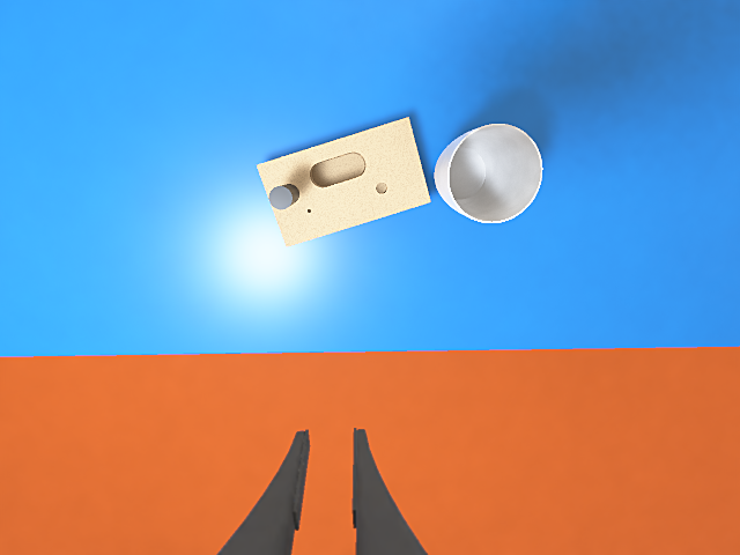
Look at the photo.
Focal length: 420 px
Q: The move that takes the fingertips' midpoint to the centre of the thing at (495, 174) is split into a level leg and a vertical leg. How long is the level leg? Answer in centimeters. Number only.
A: 15.4
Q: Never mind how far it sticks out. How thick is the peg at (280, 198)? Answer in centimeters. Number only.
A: 2.1
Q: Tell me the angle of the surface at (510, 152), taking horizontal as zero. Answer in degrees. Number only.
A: 85
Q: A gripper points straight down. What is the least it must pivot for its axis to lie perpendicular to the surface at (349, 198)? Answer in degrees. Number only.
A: 0
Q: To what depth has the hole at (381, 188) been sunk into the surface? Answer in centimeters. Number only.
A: 1.0
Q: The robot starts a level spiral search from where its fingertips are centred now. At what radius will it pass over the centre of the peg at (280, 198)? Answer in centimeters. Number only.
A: 7.0
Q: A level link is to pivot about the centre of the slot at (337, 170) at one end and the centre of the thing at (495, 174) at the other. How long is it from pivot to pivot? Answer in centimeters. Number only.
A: 14.2
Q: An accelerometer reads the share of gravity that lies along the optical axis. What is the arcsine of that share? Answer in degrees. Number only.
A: 75
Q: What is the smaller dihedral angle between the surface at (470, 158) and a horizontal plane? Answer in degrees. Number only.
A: 0
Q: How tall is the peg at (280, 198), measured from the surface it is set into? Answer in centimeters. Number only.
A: 6.6
